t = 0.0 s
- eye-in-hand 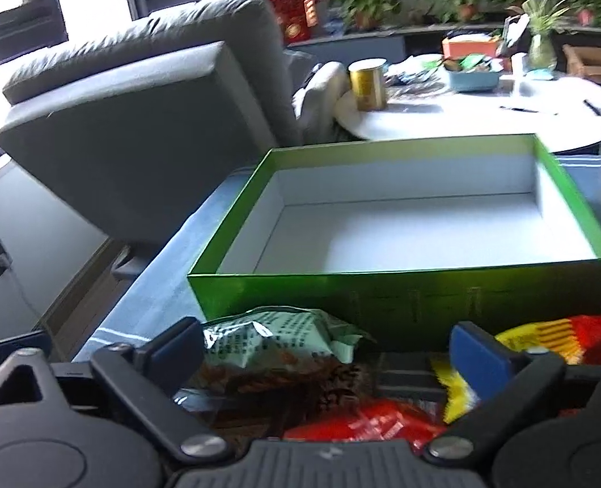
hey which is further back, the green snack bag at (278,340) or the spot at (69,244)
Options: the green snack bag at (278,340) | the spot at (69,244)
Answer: the spot at (69,244)
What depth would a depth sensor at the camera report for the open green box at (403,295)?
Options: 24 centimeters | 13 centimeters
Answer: 24 centimeters
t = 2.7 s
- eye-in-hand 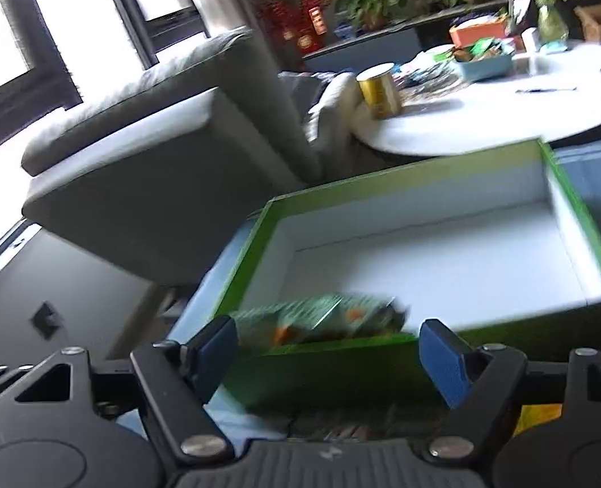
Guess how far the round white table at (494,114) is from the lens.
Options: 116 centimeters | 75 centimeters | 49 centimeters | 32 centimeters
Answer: 75 centimeters
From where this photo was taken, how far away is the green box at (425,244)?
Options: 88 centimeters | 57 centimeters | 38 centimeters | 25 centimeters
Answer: 38 centimeters
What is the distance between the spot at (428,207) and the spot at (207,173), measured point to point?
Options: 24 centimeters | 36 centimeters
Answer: 36 centimeters
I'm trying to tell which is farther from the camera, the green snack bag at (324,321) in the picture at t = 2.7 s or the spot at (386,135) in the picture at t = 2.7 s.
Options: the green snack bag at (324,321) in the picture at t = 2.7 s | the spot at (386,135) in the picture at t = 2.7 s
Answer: the spot at (386,135) in the picture at t = 2.7 s
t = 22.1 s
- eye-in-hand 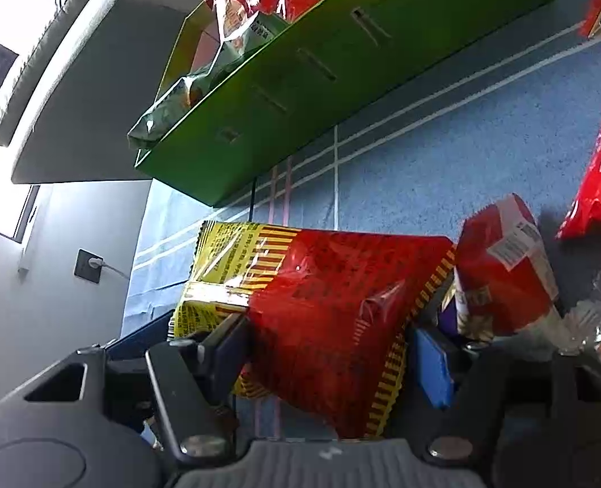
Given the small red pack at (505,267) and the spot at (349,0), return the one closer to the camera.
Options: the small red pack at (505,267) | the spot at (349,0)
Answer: the small red pack at (505,267)
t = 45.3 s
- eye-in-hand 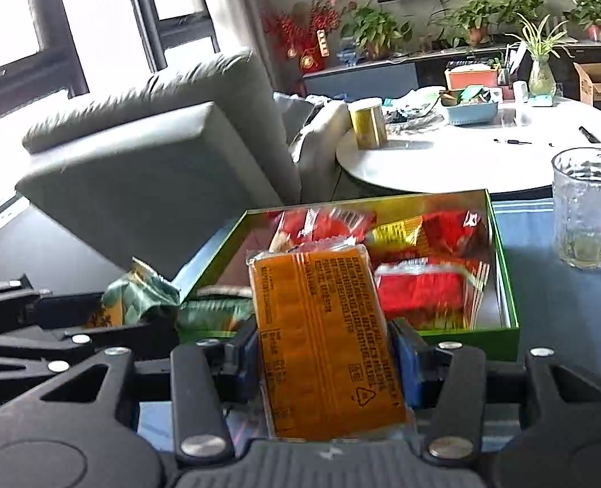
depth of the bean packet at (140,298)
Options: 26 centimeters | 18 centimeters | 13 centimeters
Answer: 18 centimeters
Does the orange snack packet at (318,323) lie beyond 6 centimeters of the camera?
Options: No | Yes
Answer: Yes
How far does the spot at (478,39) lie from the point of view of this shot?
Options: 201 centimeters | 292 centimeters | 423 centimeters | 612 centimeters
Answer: 201 centimeters
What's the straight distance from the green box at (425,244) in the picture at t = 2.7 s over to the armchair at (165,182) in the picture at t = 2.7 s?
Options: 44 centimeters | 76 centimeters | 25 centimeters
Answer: 44 centimeters
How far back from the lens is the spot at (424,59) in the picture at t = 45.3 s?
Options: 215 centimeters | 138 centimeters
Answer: 215 centimeters
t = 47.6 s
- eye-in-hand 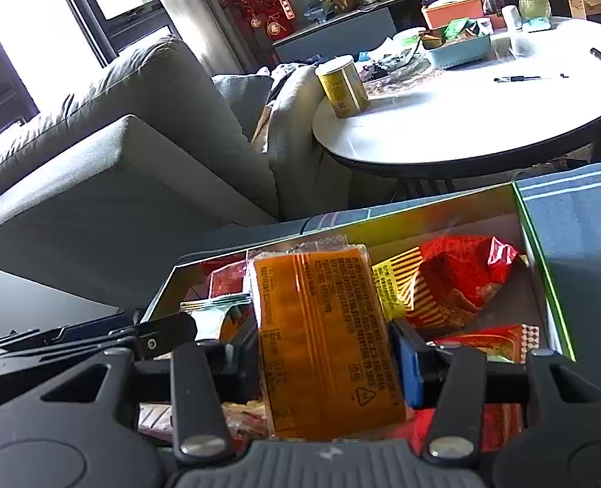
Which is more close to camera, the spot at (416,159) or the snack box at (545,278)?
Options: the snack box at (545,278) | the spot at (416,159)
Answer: the snack box at (545,278)
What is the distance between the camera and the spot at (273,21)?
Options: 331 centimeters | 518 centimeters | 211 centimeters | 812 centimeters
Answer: 211 centimeters
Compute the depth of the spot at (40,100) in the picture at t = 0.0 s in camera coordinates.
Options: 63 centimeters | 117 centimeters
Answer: 63 centimeters
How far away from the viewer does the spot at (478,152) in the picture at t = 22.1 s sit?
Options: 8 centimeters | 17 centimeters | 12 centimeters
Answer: 17 centimeters
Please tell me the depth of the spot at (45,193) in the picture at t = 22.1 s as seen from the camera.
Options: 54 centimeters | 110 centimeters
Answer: 110 centimeters
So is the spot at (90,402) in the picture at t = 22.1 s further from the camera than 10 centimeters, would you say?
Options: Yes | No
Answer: No
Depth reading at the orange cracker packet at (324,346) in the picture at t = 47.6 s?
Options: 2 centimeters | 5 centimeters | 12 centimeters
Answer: 12 centimeters
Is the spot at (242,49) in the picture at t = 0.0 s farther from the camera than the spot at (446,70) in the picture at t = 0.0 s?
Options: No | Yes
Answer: No
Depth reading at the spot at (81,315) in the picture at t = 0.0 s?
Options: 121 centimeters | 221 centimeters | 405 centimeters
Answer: 121 centimeters
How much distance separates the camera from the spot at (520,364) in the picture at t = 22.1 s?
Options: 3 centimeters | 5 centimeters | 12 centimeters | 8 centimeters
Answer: 8 centimeters
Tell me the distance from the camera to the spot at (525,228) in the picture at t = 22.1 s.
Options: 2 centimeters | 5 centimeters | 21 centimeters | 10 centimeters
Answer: 10 centimeters
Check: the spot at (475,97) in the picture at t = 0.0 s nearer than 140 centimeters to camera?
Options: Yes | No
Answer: Yes
